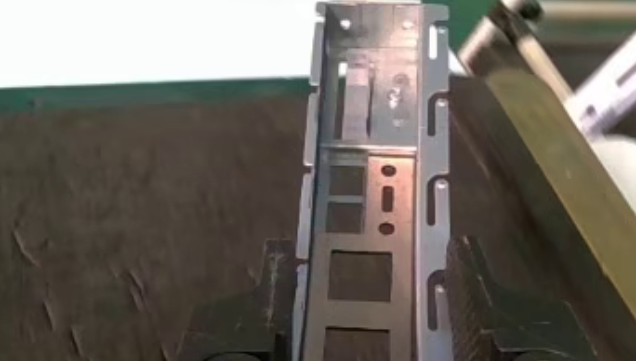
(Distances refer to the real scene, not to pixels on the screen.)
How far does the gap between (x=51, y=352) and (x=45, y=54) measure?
210 mm

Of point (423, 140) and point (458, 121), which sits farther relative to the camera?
point (458, 121)

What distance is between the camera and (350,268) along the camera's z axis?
0.167 metres

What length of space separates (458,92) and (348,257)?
216 mm

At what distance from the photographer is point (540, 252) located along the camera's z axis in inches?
12.98

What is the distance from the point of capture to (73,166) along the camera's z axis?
0.263m

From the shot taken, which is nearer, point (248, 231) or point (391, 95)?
point (391, 95)

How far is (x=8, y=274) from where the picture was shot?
22.9 centimetres

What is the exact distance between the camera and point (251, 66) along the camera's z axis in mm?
458

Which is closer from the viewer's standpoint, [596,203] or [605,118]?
[596,203]

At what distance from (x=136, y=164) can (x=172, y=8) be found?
7.91 inches

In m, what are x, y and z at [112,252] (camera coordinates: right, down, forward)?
(-0.063, 0.022, 0.249)

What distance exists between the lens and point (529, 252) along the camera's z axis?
0.329 m

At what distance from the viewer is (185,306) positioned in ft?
0.814

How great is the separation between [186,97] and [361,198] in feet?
0.477

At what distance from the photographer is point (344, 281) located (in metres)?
0.166

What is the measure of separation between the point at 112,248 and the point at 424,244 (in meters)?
0.117

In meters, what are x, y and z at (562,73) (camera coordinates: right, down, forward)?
(0.366, -0.158, 1.228)

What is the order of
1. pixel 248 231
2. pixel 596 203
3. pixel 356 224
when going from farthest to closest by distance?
pixel 596 203
pixel 248 231
pixel 356 224

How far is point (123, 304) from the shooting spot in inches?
9.41

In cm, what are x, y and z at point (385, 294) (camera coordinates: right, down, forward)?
(1.4, 2.4, 16.4)

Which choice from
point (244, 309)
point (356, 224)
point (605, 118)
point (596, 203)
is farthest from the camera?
point (605, 118)

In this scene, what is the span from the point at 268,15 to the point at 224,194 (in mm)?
231
